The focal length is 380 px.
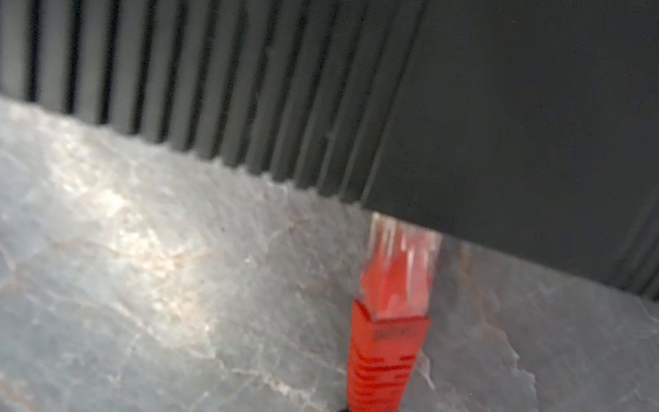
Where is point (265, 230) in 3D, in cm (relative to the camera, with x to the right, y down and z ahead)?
(-1.3, 0.5, 8.0)

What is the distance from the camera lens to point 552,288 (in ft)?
0.28

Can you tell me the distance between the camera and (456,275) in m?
0.08

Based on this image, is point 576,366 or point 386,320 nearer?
point 386,320

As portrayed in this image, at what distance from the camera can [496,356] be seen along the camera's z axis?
90mm

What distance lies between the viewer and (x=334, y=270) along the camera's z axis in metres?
0.08

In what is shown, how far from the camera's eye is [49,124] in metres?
0.07

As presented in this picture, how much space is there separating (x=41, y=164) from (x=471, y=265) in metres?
0.09

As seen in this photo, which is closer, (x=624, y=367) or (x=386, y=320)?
(x=386, y=320)

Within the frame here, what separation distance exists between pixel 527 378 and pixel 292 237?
6.9 centimetres

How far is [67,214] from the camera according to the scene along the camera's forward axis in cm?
7.9

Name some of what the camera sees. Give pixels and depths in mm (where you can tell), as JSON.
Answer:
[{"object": "grey stone-patterned tabletop", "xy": [108, 269], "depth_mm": 83}, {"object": "black ribbed switch", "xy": [548, 64]}]

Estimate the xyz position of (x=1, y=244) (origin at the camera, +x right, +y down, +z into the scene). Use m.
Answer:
(-0.064, 0.007, 0.082)

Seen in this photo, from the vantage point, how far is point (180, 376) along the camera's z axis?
92 mm

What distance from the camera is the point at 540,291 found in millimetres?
84

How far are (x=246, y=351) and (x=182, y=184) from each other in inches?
1.53

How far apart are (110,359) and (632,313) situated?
0.404 feet
